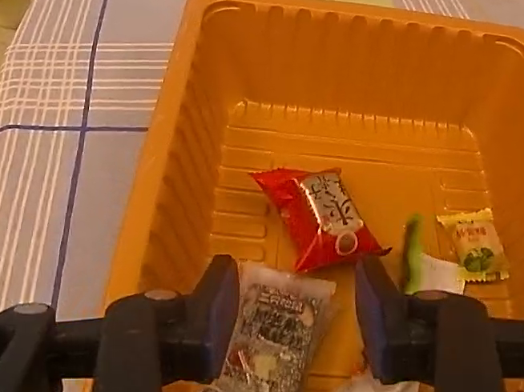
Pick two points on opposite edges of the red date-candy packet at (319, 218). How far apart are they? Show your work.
Physical size ≈ 5.2 cm
Opposite edges: (297, 169), (340, 262)
Size in pixels = √((340 − 297)² + (262 − 169)²) = 102 px
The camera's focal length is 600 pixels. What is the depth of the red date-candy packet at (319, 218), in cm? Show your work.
Distance from the camera = focal length × physical size / size in pixels = 600 × 5.2 / 102 = 30.6 cm
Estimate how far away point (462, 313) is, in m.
0.095
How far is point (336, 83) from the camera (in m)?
0.369
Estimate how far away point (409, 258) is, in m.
0.273
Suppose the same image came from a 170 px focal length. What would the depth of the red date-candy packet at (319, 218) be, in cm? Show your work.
Distance from the camera = focal length × physical size / size in pixels = 170 × 5.2 / 102 = 8.7 cm
